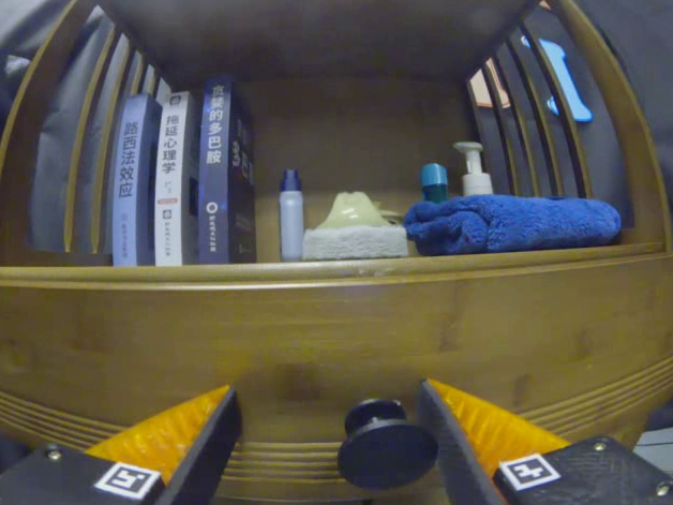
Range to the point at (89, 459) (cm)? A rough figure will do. 6 centimetres
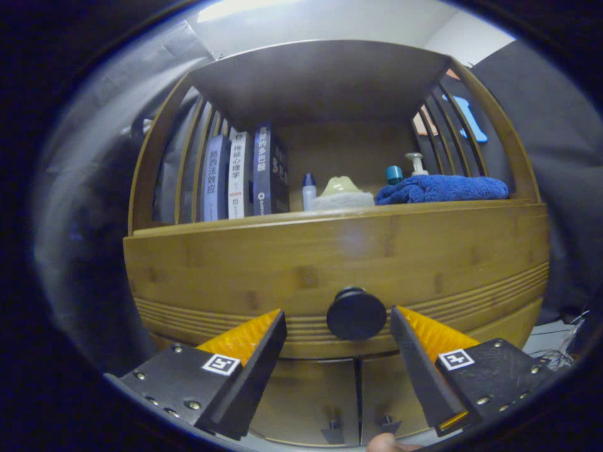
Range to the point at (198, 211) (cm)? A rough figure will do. 37 centimetres
